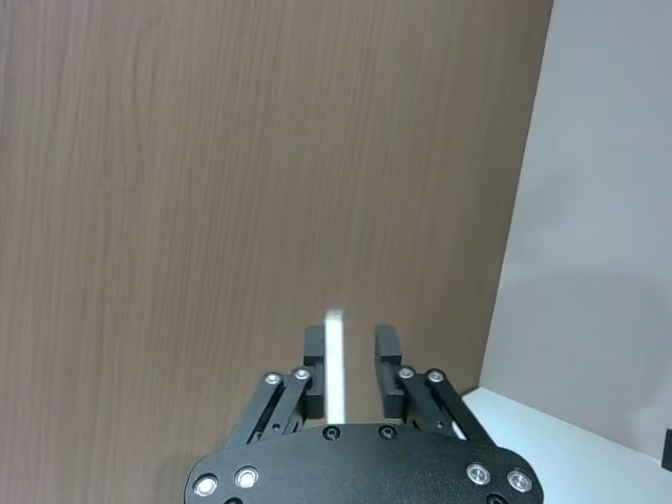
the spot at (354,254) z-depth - 16.8 inches
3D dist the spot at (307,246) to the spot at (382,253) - 4.7 inches
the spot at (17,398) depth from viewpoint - 9.0 inches
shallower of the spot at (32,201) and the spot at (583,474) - the spot at (32,201)
